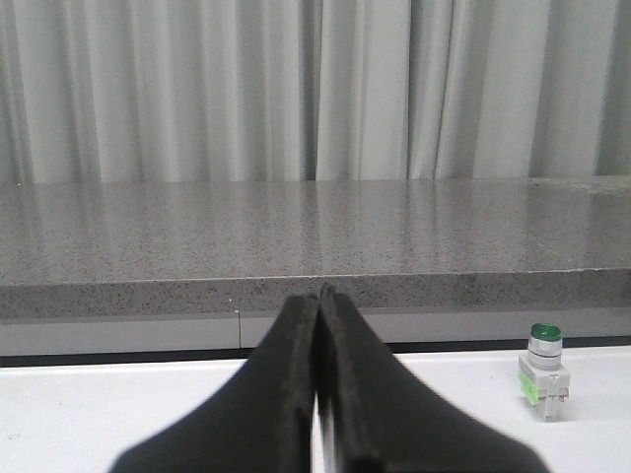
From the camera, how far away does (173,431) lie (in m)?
0.064

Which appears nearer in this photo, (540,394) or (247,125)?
(540,394)

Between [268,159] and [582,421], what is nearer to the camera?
[582,421]

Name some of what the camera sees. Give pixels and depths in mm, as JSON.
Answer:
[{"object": "green-capped white push-button switch", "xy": [544, 371], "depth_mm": 422}]

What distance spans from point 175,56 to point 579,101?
936 millimetres

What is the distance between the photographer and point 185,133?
110.7cm

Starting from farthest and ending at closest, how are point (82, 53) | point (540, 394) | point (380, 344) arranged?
point (82, 53) → point (540, 394) → point (380, 344)

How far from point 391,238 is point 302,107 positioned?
53.6cm

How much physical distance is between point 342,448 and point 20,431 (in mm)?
474

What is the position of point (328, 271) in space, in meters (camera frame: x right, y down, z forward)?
(0.014, 0.063, 0.535)

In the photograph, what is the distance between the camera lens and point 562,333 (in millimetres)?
546

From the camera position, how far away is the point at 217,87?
3.576 feet

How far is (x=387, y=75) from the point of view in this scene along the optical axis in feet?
3.546

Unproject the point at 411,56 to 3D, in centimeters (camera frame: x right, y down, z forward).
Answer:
(21.4, -35.5, 109.1)

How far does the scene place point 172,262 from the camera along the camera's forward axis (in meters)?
0.573

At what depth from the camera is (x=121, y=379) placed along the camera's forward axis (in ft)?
1.657

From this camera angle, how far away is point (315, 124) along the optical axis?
1.117 m

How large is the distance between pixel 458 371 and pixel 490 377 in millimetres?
31
